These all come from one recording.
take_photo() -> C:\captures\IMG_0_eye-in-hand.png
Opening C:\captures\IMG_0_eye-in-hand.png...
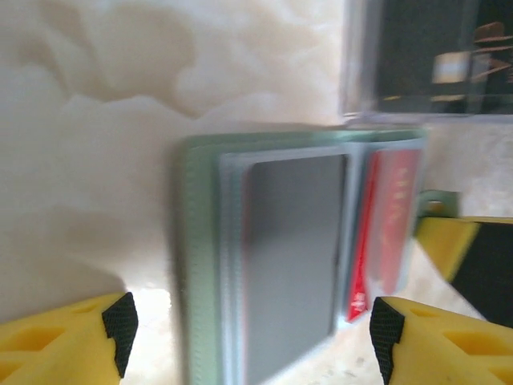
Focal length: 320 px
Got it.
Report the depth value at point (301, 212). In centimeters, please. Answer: 11.8
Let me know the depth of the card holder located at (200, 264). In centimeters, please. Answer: 10.0
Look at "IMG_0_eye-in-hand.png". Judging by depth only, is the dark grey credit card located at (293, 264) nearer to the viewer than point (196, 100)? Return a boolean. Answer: false
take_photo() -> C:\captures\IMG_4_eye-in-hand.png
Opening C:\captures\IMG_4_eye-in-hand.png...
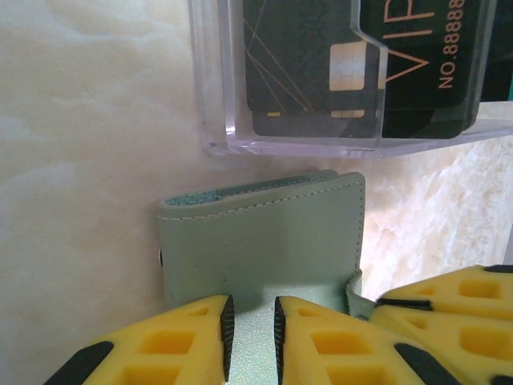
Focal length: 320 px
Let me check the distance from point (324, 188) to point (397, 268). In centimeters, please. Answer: 13.6
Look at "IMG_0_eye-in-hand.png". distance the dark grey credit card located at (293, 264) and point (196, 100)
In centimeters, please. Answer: 6.9
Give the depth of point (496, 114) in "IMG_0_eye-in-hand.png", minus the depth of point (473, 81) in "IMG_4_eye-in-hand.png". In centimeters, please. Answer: 5.0
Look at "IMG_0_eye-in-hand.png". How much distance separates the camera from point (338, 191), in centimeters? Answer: 13.0
